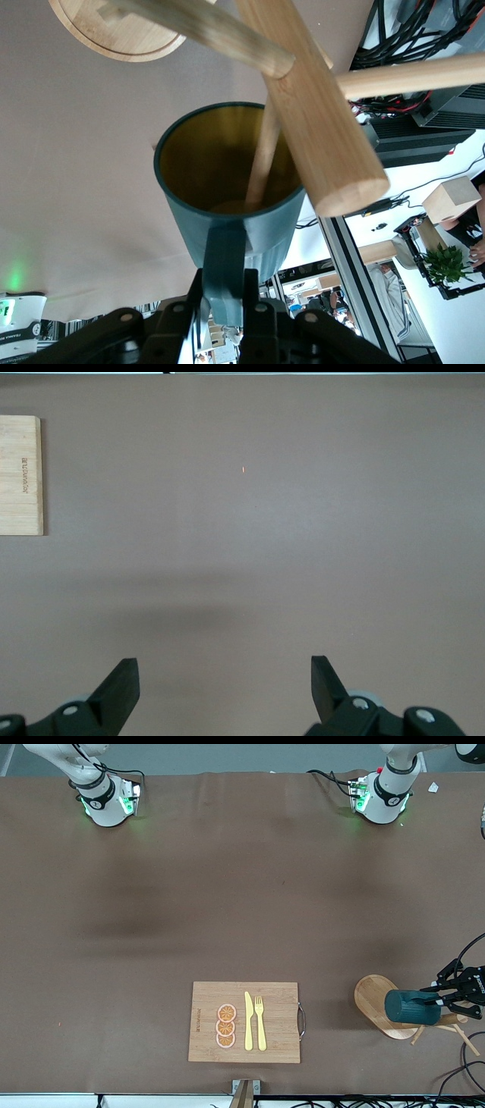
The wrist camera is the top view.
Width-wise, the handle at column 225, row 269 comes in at 1.7 cm.
